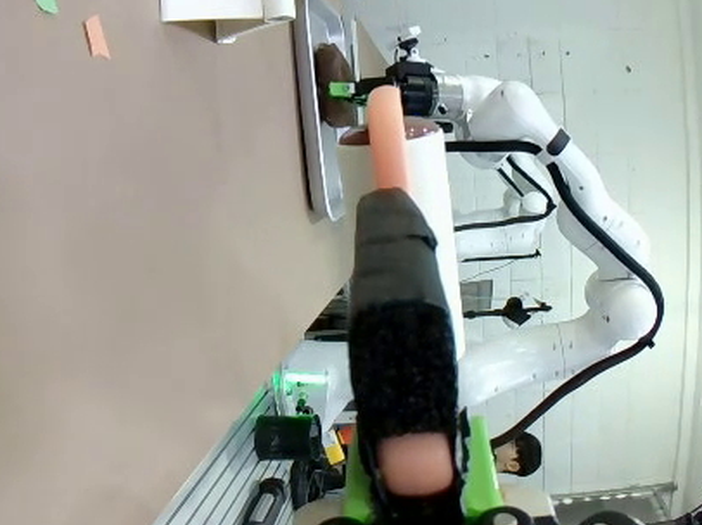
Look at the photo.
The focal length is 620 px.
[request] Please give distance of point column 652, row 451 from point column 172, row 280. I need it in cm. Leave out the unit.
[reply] 473.7
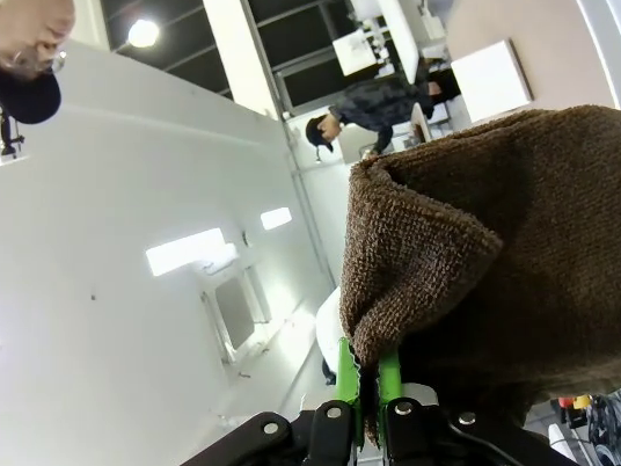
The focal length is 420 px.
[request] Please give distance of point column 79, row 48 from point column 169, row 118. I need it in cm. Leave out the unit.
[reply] 102.5
